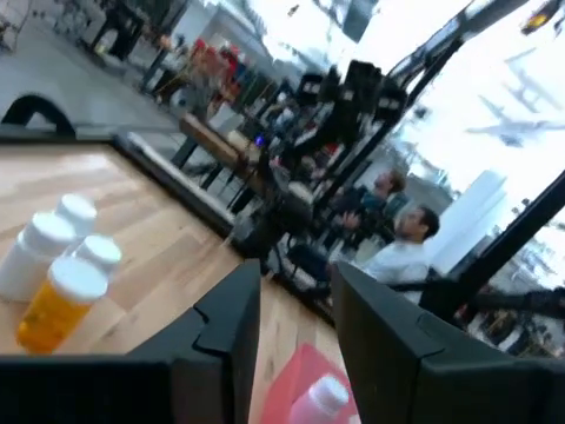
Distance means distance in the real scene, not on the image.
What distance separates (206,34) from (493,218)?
4113mm

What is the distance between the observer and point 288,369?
431 mm

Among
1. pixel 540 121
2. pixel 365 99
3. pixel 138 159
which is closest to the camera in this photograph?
pixel 365 99

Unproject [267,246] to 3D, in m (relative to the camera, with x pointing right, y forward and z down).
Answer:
(-0.031, 0.787, 0.072)

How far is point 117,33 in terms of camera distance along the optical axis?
16.470ft

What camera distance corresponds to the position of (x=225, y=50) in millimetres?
5047

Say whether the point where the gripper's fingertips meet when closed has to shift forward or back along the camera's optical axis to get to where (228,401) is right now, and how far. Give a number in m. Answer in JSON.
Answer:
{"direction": "back", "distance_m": 0.051}

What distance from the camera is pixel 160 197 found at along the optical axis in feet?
2.42

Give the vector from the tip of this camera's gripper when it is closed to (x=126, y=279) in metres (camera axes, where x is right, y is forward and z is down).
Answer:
(-0.192, 0.337, 0.061)

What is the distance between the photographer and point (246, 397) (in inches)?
3.10

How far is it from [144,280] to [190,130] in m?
1.46

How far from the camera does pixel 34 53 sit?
3.98 m

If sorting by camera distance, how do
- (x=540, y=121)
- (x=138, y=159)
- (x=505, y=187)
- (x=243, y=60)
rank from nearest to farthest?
(x=138, y=159) < (x=505, y=187) < (x=540, y=121) < (x=243, y=60)

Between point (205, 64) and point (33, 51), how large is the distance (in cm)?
200.7

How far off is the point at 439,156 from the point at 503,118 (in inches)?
30.45

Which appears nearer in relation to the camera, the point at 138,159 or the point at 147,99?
the point at 138,159

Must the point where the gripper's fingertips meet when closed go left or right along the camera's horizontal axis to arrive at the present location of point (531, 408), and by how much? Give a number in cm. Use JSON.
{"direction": "right", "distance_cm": 2.0}

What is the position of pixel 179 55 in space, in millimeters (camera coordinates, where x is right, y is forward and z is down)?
(-1406, 5127, -2121)

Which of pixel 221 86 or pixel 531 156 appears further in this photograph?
pixel 221 86

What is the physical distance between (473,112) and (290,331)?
14.939 ft

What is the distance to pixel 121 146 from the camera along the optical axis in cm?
77.1

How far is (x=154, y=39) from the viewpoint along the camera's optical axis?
5091 mm

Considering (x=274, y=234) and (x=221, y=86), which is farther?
(x=221, y=86)

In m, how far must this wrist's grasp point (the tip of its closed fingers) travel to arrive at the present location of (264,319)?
0.53

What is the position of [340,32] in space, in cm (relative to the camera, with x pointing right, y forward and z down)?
(73.5, 487.8, -228.1)

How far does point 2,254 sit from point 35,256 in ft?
0.26

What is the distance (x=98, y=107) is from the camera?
3.99m
